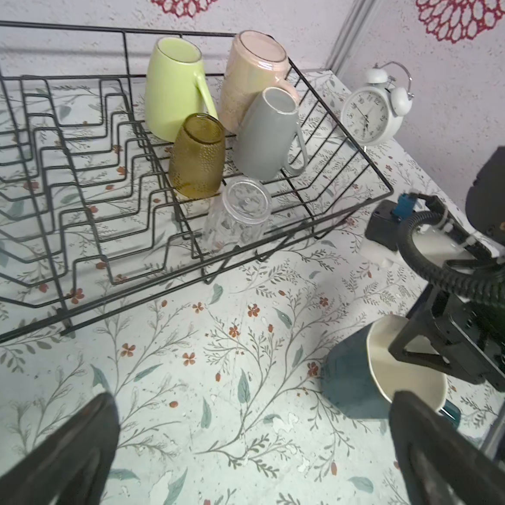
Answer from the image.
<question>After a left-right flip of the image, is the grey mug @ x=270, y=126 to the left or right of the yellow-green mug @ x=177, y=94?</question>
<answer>Left</answer>
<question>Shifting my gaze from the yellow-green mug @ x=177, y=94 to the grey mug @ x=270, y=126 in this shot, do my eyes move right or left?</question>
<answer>Right</answer>
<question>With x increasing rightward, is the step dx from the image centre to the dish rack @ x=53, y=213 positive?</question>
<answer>No</answer>
